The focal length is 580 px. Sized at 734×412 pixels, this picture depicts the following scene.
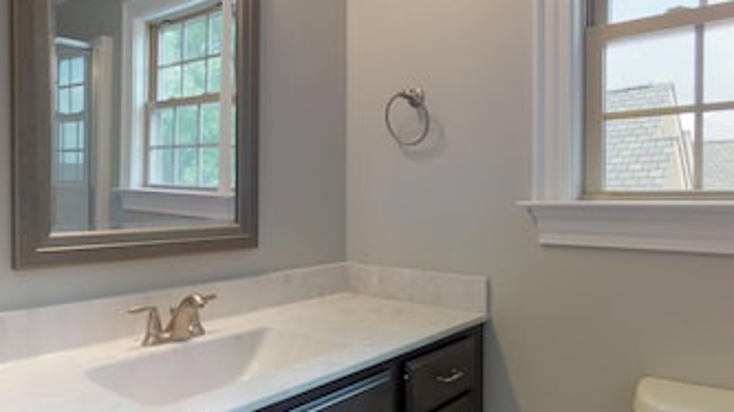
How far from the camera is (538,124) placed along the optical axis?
1.52 metres

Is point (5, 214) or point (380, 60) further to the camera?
point (380, 60)

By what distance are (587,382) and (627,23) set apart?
3.02 ft

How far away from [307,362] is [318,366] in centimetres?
5

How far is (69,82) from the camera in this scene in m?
1.25

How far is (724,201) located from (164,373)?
1299mm

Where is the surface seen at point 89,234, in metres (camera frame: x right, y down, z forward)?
(-0.62, 0.06, 1.28)

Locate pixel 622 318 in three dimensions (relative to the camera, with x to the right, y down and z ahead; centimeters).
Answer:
(62, 27, 142)

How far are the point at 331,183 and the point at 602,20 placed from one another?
925 millimetres

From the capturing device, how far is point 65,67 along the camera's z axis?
4.06 feet

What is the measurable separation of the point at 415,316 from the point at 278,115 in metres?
0.71

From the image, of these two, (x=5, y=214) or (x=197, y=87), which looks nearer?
(x=5, y=214)

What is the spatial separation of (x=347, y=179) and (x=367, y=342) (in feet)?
2.46

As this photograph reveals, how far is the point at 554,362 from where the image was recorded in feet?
4.99

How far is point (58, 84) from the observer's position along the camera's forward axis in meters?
1.23

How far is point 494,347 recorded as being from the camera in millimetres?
1627

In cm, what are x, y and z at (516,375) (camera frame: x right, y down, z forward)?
(41, 46, 159)

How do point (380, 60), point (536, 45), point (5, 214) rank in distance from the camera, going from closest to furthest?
point (5, 214) → point (536, 45) → point (380, 60)

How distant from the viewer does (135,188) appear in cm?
140

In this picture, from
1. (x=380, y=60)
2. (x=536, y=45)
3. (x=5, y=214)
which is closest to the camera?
(x=5, y=214)

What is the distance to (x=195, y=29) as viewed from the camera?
1.52 m

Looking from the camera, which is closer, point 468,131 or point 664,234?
point 664,234

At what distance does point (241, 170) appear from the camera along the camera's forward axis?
1.61m
